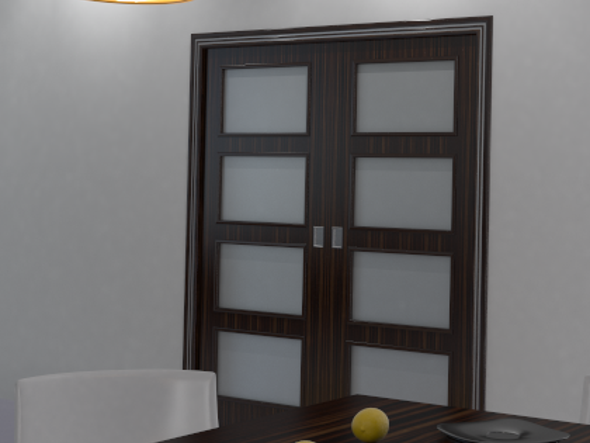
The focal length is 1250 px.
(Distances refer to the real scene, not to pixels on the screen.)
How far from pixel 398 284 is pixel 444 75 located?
101cm

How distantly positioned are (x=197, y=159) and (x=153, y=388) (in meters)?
3.35

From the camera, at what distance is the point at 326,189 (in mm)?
6078

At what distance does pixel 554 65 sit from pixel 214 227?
205 centimetres

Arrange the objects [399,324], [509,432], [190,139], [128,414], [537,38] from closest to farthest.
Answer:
[509,432], [128,414], [537,38], [399,324], [190,139]

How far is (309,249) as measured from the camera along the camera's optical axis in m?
6.14

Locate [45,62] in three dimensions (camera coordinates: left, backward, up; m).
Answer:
(1.43, -7.18, 0.91)

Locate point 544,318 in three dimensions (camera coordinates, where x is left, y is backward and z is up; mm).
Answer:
(-1083, -5396, -420)

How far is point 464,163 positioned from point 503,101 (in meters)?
0.34

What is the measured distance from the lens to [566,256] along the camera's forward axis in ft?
17.5

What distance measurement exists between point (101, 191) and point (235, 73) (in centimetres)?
109

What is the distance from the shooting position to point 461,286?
5.65 m

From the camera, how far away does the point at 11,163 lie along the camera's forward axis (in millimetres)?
7345

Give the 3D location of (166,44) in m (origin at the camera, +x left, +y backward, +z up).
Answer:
(0.68, -6.64, 0.95)

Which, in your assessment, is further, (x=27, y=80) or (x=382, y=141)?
(x=27, y=80)

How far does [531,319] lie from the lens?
543 cm

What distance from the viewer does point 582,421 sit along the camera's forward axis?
3.28m

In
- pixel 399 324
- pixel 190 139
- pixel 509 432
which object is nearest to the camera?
pixel 509 432

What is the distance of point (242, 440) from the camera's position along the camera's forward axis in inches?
98.7

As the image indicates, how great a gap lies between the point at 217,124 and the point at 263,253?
72 centimetres

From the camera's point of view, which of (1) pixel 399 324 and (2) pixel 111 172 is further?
(2) pixel 111 172

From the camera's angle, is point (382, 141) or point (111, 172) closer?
point (382, 141)

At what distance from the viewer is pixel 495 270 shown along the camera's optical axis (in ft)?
18.1
